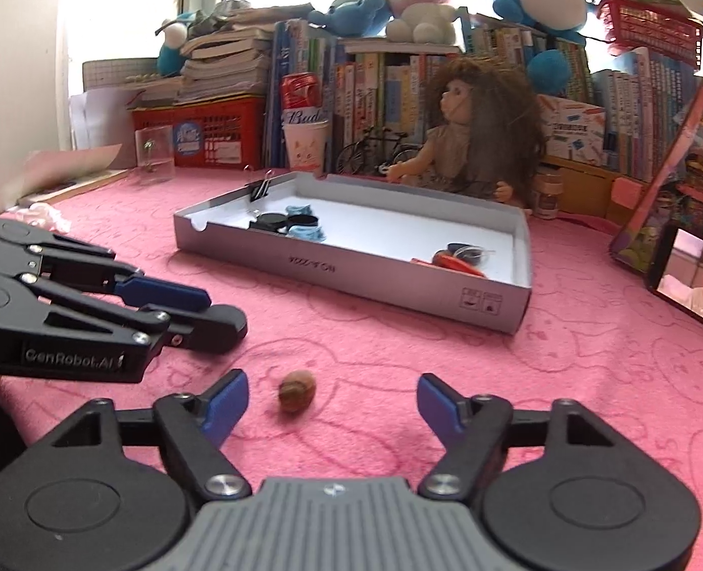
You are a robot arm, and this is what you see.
Seen from the camera, the nut at (296,390) lies at a depth of 16.5 cm.
Between pixel (466,254) and pixel (556,529), the one that comes first in depth is pixel (556,529).
In this image, the depth of pixel (264,255) is roughly 28.4 cm.
The 3D distance between pixel (540,263) and the nut at (296,390) comes to 29.1 cm.
The camera is separated from pixel (468,347) by 22.2 cm.
Relative to the camera, pixel (23,228) sits at a depth of 15.3 cm.
The segment joining pixel (468,347) and pixel (23,228) has a length of 27.7 cm.
